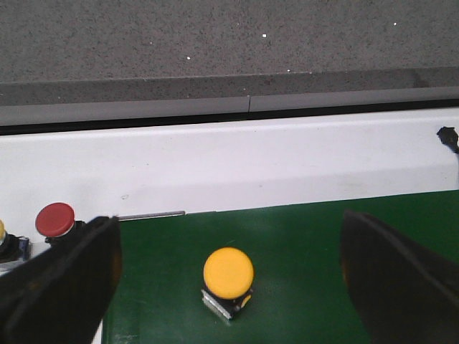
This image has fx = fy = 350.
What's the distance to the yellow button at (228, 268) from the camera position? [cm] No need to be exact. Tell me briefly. The camera sees the yellow button at (228, 268) at a depth of 28 centimetres.
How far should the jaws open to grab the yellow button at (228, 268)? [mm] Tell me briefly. A grasp on the yellow button at (228, 268) requires a jaw opening of about 38 millimetres.
